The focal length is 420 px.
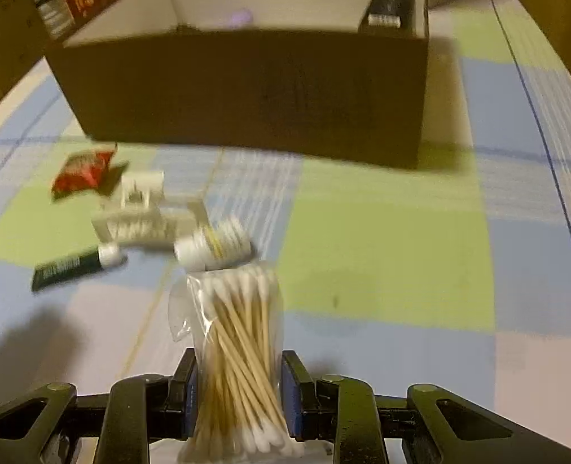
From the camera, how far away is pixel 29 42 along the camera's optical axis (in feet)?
3.779

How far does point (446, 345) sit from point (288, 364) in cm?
15.1

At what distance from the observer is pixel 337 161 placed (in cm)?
34.4

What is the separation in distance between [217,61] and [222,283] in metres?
0.215

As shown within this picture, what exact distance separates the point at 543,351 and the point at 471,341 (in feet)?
0.165

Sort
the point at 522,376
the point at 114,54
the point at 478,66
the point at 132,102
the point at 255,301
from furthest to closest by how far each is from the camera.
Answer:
the point at 478,66 > the point at 132,102 > the point at 114,54 > the point at 522,376 > the point at 255,301

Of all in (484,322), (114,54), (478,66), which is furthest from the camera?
(478,66)

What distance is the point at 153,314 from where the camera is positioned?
0.266 m

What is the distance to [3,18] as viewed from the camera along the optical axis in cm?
99.7

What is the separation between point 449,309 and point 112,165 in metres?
0.321

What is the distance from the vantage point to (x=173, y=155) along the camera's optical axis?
0.377 meters

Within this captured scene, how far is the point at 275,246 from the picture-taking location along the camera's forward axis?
0.966 feet

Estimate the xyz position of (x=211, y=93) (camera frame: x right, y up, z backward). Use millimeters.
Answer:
(-57, 112, -323)

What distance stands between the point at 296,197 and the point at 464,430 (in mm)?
259

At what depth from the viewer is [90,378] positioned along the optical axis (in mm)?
238

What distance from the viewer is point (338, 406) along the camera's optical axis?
0.083 meters

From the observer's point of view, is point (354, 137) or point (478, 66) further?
point (478, 66)

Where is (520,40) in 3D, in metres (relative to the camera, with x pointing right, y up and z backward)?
(0.320, 0.257, -0.461)

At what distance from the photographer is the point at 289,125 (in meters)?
0.329

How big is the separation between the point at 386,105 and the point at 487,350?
176 millimetres

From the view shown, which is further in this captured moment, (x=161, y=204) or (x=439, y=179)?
(x=439, y=179)

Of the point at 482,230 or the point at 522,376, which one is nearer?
the point at 522,376

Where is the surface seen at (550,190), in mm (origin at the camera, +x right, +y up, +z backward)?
(221, 37, -300)
